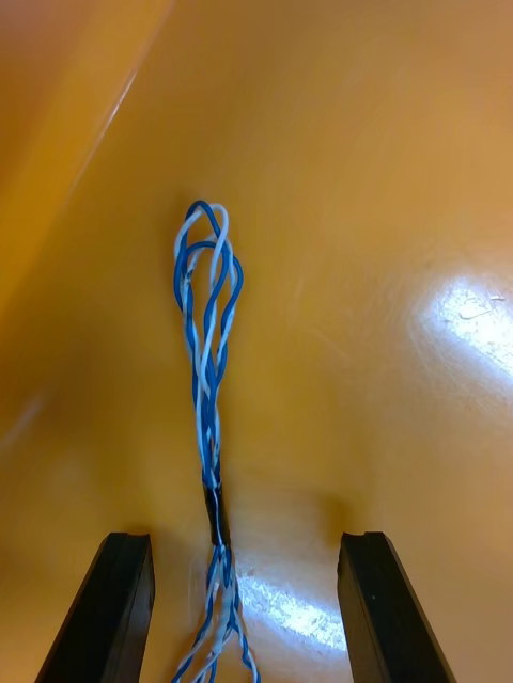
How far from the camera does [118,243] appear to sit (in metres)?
0.088

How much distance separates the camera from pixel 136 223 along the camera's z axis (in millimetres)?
87

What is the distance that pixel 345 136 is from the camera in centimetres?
8.4

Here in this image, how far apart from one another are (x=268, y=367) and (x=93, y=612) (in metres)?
0.059

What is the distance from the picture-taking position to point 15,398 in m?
0.096

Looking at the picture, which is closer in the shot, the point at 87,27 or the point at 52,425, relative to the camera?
the point at 87,27

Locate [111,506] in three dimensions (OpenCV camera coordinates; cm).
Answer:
(-3.4, 4.1, 10.4)

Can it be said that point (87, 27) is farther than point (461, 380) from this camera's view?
No

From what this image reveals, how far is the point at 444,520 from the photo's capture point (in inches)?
4.29

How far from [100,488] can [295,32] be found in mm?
108

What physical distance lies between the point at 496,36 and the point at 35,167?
93 mm

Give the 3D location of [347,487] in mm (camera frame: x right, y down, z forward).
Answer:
(25, 37, 105)

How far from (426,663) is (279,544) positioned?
0.147ft

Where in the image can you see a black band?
(216, 513)

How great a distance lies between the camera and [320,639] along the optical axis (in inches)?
4.62

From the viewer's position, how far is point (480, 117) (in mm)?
85

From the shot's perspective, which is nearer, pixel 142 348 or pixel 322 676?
pixel 142 348

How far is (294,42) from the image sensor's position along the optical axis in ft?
0.262
